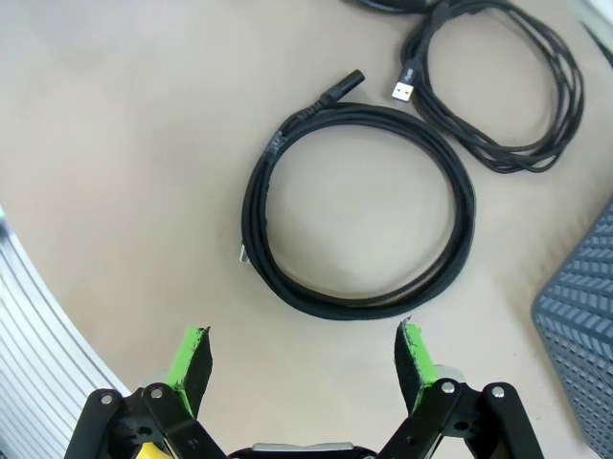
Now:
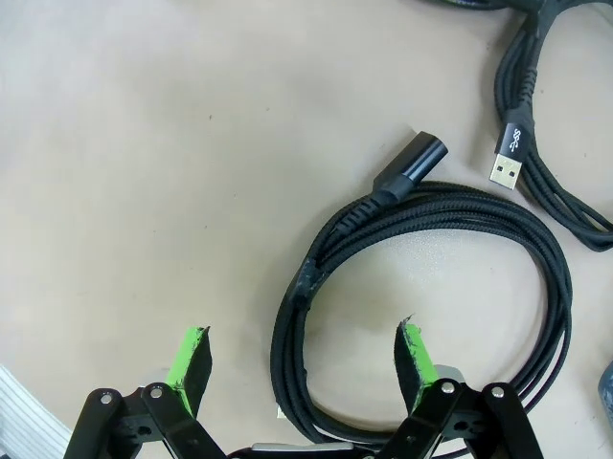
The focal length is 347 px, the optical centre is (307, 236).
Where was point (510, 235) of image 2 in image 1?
[413, 138]
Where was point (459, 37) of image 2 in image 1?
[383, 29]
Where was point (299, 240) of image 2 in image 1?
[273, 128]
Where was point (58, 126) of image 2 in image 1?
[135, 51]
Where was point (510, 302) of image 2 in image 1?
[421, 196]
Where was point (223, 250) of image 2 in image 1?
[225, 129]
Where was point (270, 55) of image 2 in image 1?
[273, 29]
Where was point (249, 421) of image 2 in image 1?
[213, 274]
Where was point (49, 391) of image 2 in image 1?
[48, 252]
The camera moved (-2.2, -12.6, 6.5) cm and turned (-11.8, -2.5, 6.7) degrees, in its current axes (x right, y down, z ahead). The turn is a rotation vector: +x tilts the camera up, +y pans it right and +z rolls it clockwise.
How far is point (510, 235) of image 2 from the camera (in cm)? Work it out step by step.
Same point in image 1: (413, 138)
Lens distortion: too large to triangulate
Depth by eye ≈ 14.7 cm
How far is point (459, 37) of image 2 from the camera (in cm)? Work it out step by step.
Same point in image 1: (383, 29)
Lens distortion: too large to triangulate
Depth by eye ≈ 13.3 cm
